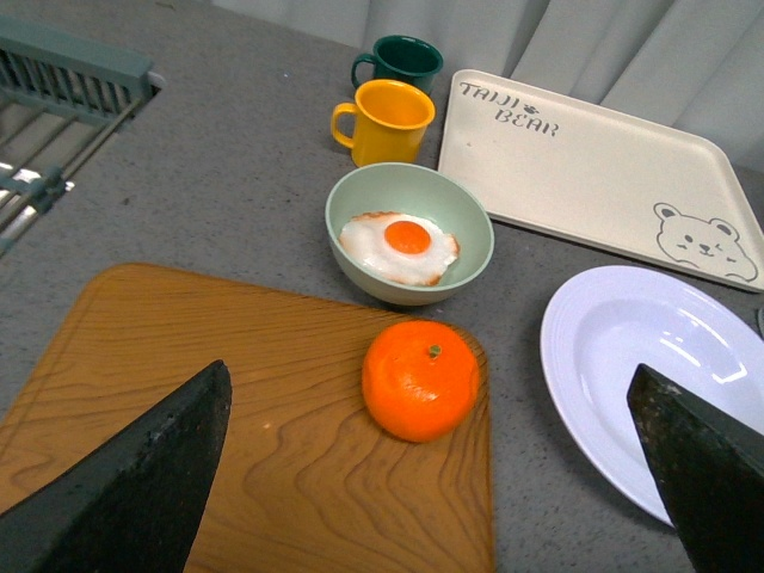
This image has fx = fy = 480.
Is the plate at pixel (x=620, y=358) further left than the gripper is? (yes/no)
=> no
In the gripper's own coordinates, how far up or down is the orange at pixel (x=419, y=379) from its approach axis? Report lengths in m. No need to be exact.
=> down by 0.11 m
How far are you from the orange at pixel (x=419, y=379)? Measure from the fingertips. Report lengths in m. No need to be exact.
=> roughly 0.18 m
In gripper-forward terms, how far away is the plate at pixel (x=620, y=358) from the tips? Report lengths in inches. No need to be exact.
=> roughly 9 in
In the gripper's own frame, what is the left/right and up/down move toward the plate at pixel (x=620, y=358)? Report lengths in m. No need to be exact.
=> right by 0.19 m and down by 0.17 m
